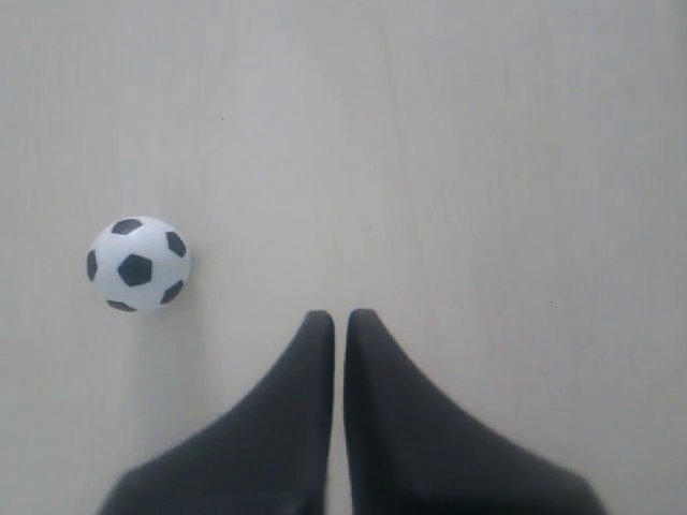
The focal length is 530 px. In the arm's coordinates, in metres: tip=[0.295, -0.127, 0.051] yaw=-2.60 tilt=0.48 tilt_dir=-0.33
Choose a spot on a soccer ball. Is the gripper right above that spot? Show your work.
Soccer ball: at (137, 264)
Spot straight below the gripper: (407, 327)
Gap right in the picture ~ -0.087 m
Gap up in the picture ~ 0.022 m
Picture right, in the arm's axes = (cos(yaw), sin(yaw)) = (cos(-2.60), sin(-2.60)) = (-0.857, -0.516)
Picture up, in the arm's axes = (-sin(yaw), cos(yaw)) = (0.516, -0.857)
Move = gap right * picture right + gap up * picture up = -0.087 * (-0.857, -0.516) + 0.022 * (0.516, -0.857) = (0.086, 0.026) m
New position = tip + move = (0.295, -0.127) + (0.086, 0.026) = (0.381, -0.101) m
Distance to move = sqrt(0.086**2 + 0.026**2) = 0.090 m
Lined up (within 0.02 m)? 0.090 >= 0.02, so no
